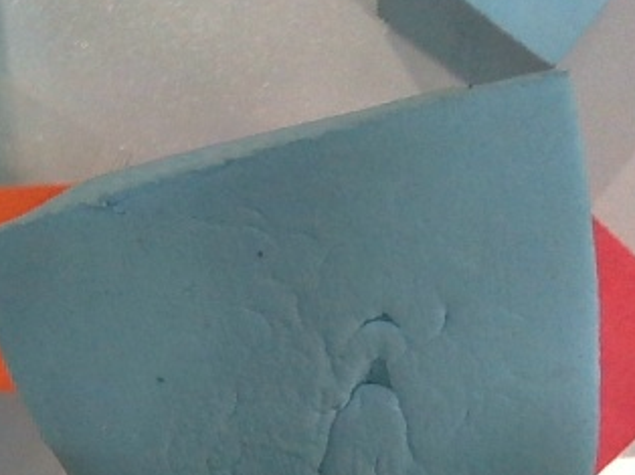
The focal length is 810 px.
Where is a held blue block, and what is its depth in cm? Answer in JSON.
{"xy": [302, 439], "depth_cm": 8.2}
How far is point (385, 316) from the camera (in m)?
0.079
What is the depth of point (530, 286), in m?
0.077
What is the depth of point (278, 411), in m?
0.081
